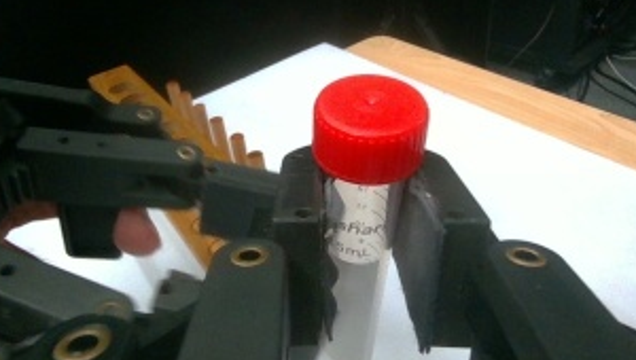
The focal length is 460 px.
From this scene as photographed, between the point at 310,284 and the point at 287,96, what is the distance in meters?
0.439

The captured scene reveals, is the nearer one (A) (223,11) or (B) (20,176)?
(B) (20,176)

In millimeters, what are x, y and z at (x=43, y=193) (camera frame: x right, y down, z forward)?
(-78, 4, 131)

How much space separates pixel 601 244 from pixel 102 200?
0.984 feet

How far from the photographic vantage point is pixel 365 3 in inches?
59.10

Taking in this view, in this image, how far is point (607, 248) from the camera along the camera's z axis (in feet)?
0.978

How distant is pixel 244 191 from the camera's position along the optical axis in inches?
4.59

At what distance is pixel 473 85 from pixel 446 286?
474 mm

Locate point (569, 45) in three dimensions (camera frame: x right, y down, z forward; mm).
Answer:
(781, -419, 1413)

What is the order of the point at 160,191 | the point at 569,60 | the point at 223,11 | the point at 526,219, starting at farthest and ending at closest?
the point at 569,60 → the point at 223,11 → the point at 526,219 → the point at 160,191

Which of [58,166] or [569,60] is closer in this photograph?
[58,166]

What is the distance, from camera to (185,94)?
1.229ft

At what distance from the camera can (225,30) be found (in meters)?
1.151

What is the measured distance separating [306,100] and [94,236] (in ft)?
1.149

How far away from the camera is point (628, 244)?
0.299 meters

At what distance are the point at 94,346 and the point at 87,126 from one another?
0.093 m

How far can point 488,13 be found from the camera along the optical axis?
1443 mm

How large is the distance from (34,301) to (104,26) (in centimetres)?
98.4

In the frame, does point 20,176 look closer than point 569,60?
Yes

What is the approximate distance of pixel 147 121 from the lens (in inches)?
5.66

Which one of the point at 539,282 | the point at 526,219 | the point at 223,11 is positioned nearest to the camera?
the point at 539,282

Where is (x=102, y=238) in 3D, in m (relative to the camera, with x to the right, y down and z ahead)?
(-0.076, 0.020, 0.162)

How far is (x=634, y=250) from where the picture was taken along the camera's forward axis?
0.295 m
